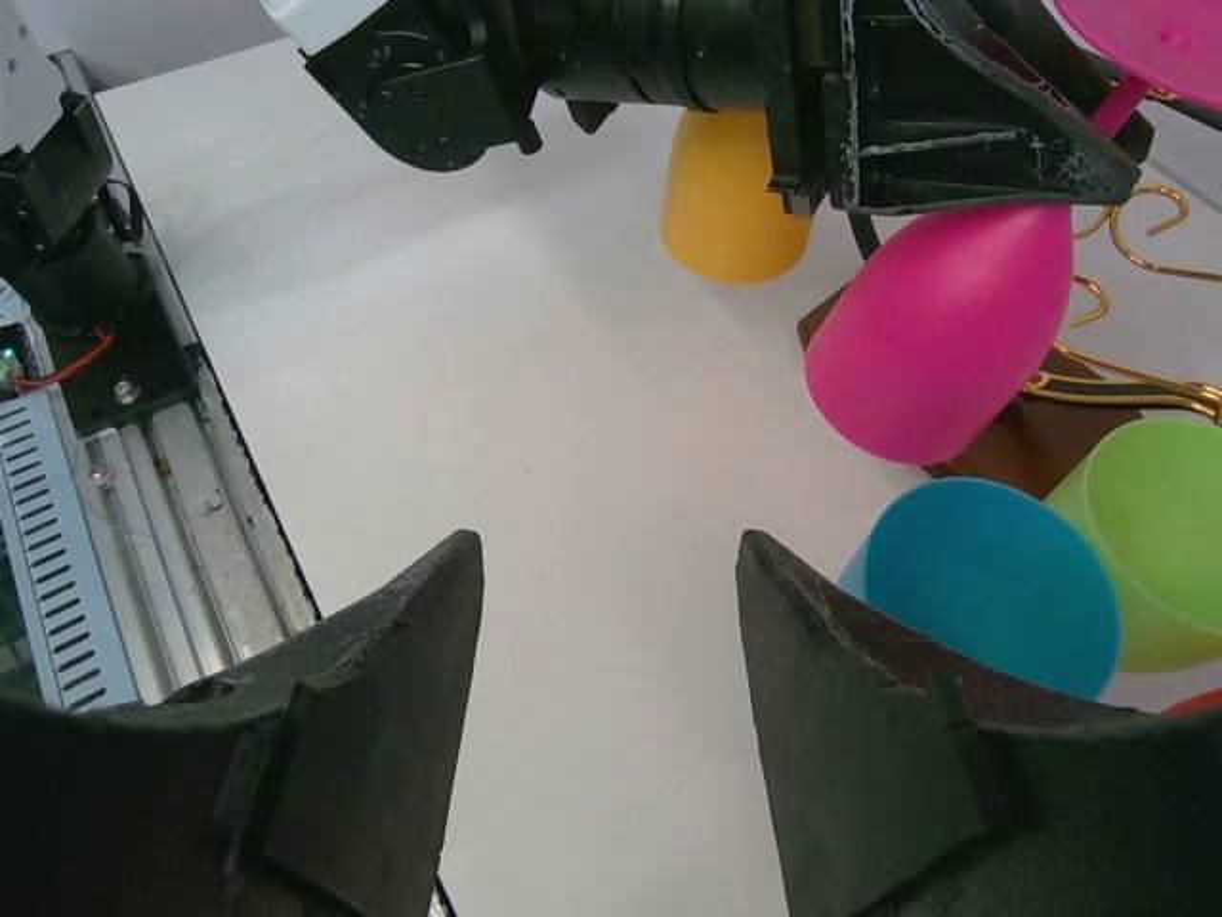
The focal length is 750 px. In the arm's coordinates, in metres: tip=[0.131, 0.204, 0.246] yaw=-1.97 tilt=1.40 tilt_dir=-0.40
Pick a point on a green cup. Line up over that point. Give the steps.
Green cup: pixel (1142, 497)
Going straight down, the gripper lands at: (603, 738)
Offset right in the image ≈ 0.208 m
Offset up in the image ≈ 0.067 m
Image right, in the arm's axes = (cos(yaw), sin(yaw)) = (cos(-1.97), sin(-1.97)) = (-0.389, -0.921)
Image up, in the arm's axes = (-sin(yaw), cos(yaw)) = (0.921, -0.389)
Move = offset right · image right + offset up · image up = 0.208 · (-0.389, -0.921) + 0.067 · (0.921, -0.389) = (-0.019, -0.218) m
New position = tip + move = (0.131, 0.204) + (-0.019, -0.218) = (0.112, -0.014) m
Distance to move = √((-0.019)² + (-0.218)²) = 0.219 m
Lined up before the move (within 0.02 m)? 0.219 ≥ 0.02, so no
